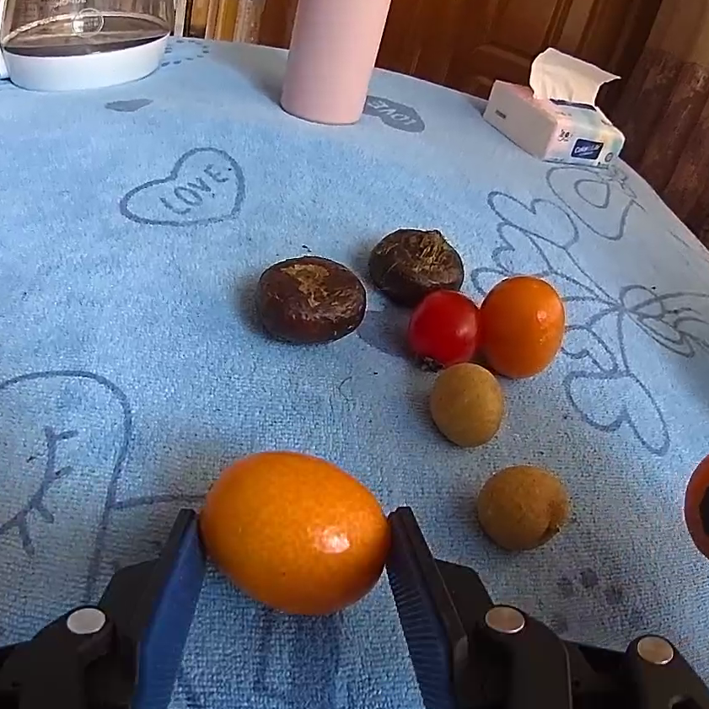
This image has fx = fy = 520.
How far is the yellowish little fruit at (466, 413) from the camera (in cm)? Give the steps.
True size ≈ 2.7 cm
Edge pixels: (466, 362), (466, 446)
Size in the image = 446 − 362 = 84 px
Distance = focal length × true size / size in the image = 520 × 2.7 / 84 = 16.7 cm
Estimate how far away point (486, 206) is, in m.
0.29
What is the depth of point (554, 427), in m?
0.18
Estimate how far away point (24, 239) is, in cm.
19.6
